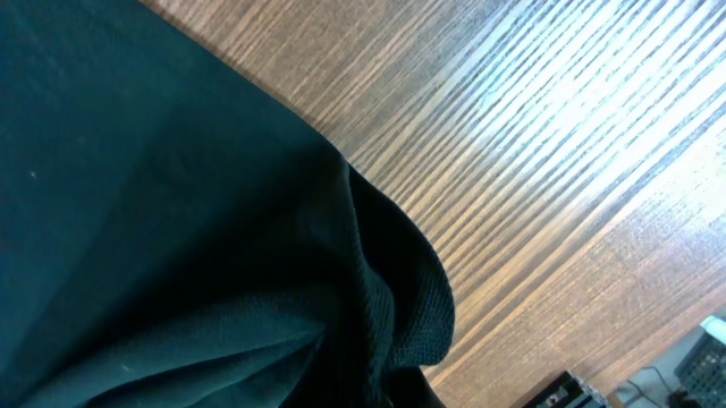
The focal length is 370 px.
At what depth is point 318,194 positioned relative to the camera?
0.183 m

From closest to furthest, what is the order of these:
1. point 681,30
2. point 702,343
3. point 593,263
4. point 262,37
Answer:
point 262,37
point 681,30
point 593,263
point 702,343

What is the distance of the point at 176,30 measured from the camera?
150 mm

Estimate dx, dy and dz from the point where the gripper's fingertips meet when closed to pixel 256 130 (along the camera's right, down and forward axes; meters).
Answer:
(-0.048, -0.068, 0.077)

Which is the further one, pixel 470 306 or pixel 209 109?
pixel 470 306

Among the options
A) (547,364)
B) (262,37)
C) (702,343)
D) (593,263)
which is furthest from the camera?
(702,343)

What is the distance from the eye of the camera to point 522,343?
10.16 inches

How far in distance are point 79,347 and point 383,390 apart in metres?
0.220

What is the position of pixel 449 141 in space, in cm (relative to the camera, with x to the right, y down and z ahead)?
(4.6, -3.2, 18.9)

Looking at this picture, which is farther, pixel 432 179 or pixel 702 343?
pixel 702 343

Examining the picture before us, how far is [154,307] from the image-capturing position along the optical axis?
0.652ft

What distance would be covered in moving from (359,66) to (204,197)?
98mm

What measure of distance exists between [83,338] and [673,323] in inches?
15.59

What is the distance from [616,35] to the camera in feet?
0.590

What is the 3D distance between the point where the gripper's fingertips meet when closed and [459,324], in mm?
166

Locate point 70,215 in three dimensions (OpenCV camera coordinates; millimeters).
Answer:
(-139, 6, 175)

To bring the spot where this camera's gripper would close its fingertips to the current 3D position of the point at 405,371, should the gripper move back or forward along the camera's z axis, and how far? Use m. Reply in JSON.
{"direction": "back", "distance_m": 0.030}

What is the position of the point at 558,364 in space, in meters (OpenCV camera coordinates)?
(0.149, 0.121, 0.273)

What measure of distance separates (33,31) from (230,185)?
0.312 feet

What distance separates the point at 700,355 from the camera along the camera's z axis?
4.866 feet

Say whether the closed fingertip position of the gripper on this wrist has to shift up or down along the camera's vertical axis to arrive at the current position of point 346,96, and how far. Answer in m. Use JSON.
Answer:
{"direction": "up", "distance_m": 0.084}

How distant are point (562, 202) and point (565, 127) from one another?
0.045 m

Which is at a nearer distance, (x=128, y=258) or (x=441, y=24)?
(x=441, y=24)

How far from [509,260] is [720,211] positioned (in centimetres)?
14.5

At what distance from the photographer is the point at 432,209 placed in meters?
0.203

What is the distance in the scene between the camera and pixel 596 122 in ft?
0.647

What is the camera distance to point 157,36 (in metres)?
0.150
